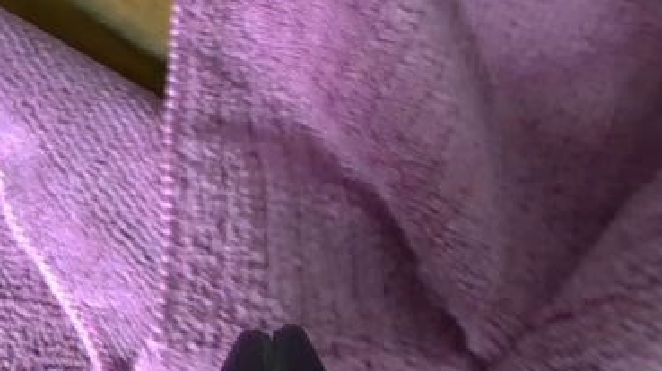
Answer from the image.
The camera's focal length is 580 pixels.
What distance separates the point at (429,2) from the camera? Reply in plain English.
Answer: Estimated at 13.3 centimeters.
How far apart are the point at (377,0) and the point at (601,241) in real space, point to point? Reply in plain English.
Answer: Estimated: 7.2 centimeters.
How far is the point at (70,364) from me, looking through this camera? Reply in plain English.
Answer: 13.5 centimeters from the camera.
what is distance between the point at (70,364) and the point at (429,2)
Reply in plain English.
Answer: 11.9 centimeters or so.
Report the depth value at the point at (467,332). Reply in plain English.
Answer: It's 13.5 centimeters away.
